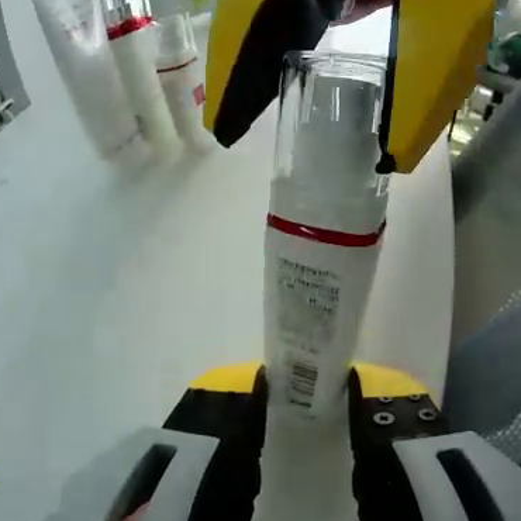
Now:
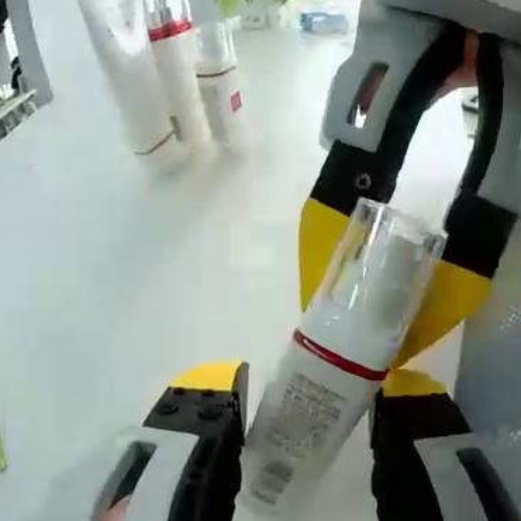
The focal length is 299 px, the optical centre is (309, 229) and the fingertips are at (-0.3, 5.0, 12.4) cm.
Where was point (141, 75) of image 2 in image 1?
[100, 74]
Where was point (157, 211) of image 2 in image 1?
[124, 213]
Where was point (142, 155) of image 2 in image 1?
[109, 156]
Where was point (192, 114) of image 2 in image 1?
[155, 111]
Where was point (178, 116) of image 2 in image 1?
[141, 114]
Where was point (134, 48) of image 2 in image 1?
[92, 47]
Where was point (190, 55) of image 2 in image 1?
[150, 50]
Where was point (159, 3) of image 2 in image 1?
[118, 0]
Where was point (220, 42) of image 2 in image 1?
[179, 35]
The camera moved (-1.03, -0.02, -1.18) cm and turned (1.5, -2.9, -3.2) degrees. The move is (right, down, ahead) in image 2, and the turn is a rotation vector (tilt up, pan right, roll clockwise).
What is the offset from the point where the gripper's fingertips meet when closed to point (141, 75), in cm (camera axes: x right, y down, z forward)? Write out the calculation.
Same point in image 1: (100, 74)
Lens distortion: too large to triangulate
Depth by eye ≈ 18.1 cm
Right of the camera ≈ -13.0 cm
Down from the camera ≈ -11.9 cm
From the fingertips = (right, down, depth) - fingertips = (-13.0, -11.9, 18.1) - (-0.3, 5.0, 12.4) = (-12.7, -16.9, 5.7) cm
Is that point where the fingertips would close? no
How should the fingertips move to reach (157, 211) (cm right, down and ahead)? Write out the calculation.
Same point in image 1: (124, 213)
Lens distortion: too large to triangulate
Depth by eye ≈ 21.8 cm
Right of the camera ≈ -12.3 cm
Down from the camera ≈ -1.4 cm
From the fingertips = (right, down, depth) - fingertips = (-12.3, -1.4, 21.8) - (-0.3, 5.0, 12.4) = (-12.0, -6.4, 9.4) cm
Is that point where the fingertips would close? no
